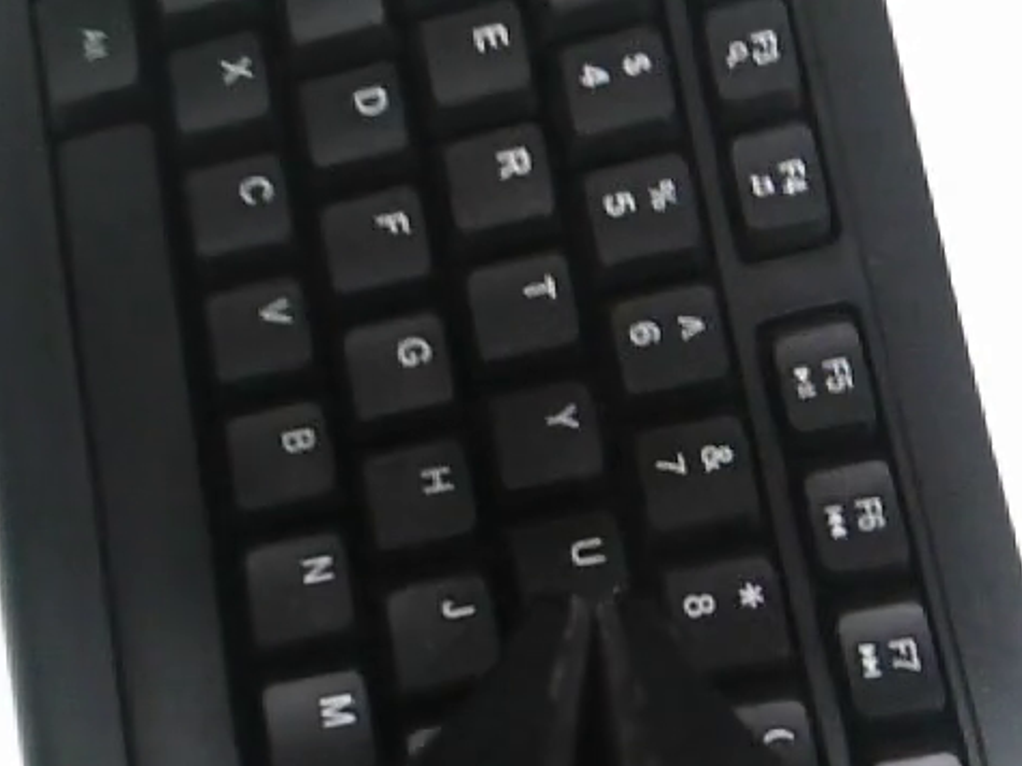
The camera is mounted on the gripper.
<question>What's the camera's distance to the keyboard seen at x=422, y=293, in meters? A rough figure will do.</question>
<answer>0.15m</answer>
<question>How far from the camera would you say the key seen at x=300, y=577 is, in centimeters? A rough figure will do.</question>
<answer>15cm</answer>
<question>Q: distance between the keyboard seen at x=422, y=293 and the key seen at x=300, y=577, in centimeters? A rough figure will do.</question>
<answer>4cm</answer>
